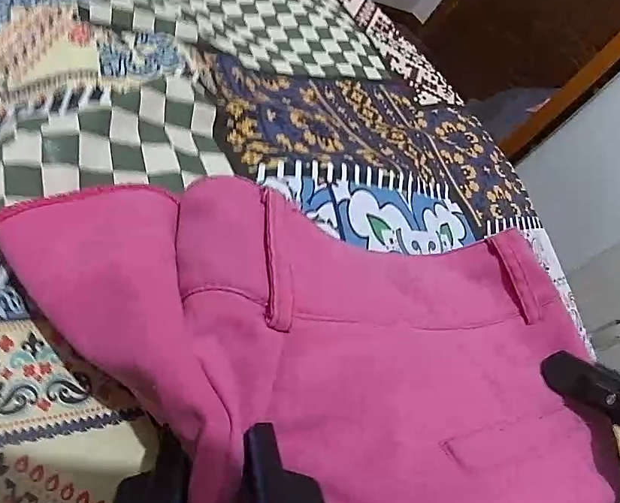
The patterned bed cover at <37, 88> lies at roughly 180 mm from the camera.
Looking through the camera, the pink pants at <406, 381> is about 158 mm away.
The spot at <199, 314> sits 123 mm from the camera.
